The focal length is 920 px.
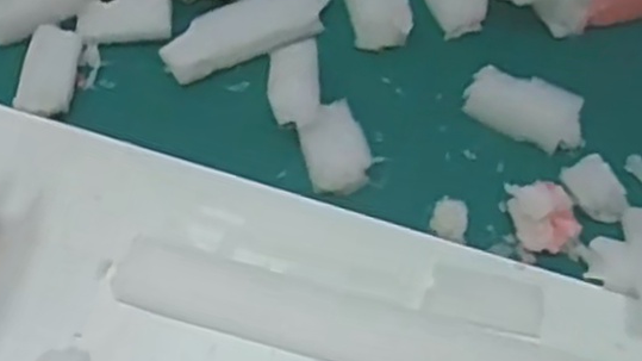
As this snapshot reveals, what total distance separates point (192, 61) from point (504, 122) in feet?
0.581

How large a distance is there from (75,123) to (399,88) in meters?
0.185

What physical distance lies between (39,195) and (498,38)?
0.924 feet

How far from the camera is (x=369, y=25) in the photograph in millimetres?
541

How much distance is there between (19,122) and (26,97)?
0.025 meters

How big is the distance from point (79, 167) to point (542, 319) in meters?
0.243

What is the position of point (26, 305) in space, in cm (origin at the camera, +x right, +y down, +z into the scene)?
(-13.7, 5.8, 42.0)

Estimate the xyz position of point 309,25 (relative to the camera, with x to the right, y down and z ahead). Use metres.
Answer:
(-0.007, -0.092, 0.548)

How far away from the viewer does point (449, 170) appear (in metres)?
0.493

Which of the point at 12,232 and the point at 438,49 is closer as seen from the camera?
the point at 12,232

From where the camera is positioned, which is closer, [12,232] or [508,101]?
[12,232]

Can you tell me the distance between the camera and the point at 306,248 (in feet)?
1.456

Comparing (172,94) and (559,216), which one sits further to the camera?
(172,94)

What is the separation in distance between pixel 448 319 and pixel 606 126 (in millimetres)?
164

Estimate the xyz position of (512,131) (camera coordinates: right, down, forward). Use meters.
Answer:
(0.105, -0.027, 0.506)

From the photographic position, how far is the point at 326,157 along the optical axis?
1.566 feet

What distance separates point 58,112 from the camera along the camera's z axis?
0.507m

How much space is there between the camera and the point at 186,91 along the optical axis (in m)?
0.526

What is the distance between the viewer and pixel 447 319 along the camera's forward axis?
1.386 feet

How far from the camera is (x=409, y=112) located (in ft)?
1.700

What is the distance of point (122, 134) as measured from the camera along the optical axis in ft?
1.682
